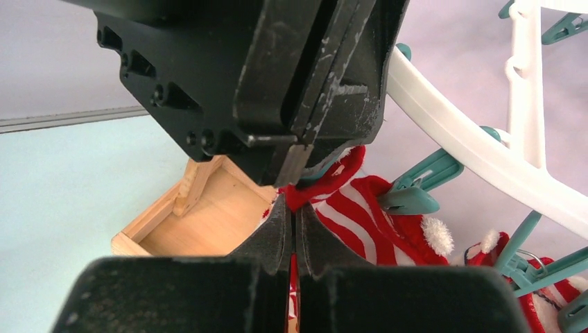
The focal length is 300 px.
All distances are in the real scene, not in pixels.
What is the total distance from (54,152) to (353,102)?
0.519m

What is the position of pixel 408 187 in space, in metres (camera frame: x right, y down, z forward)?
(0.054, 0.010, 0.145)

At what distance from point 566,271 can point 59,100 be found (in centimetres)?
67.9

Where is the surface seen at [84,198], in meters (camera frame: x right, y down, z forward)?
(-0.309, 0.046, 0.430)

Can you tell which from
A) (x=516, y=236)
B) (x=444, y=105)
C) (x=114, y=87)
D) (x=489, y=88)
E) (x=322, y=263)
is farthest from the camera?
(x=114, y=87)

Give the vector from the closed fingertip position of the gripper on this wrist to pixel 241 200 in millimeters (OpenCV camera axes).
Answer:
(-95, 44, 380)

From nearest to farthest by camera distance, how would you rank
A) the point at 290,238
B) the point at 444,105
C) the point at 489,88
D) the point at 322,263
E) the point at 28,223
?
1. the point at 322,263
2. the point at 290,238
3. the point at 444,105
4. the point at 28,223
5. the point at 489,88

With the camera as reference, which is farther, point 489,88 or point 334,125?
point 489,88

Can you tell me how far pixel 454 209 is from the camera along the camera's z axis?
1.896 ft

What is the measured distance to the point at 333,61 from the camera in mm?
58

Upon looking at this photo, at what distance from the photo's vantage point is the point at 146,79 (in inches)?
2.61

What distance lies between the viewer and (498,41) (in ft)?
1.488

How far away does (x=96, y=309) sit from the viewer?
0.099 feet

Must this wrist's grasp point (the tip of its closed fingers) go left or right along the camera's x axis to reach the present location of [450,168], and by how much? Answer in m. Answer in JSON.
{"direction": "right", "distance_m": 0.069}

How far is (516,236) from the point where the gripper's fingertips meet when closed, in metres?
0.120

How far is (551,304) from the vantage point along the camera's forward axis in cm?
16.5

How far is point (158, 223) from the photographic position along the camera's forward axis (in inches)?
17.33

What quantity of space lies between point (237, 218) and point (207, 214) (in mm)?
50

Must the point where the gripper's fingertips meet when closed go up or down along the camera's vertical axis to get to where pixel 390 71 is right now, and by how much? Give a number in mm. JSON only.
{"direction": "up", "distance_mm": 56}

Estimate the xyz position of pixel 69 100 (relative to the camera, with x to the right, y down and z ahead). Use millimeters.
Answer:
(-402, -118, 524)

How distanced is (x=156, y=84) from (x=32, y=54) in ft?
1.762

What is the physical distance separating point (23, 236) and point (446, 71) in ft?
2.217

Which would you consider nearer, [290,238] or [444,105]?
[290,238]

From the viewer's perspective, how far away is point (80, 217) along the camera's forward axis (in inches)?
16.26

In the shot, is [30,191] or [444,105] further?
[30,191]

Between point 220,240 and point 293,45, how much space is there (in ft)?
1.511

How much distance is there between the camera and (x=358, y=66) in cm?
9.3
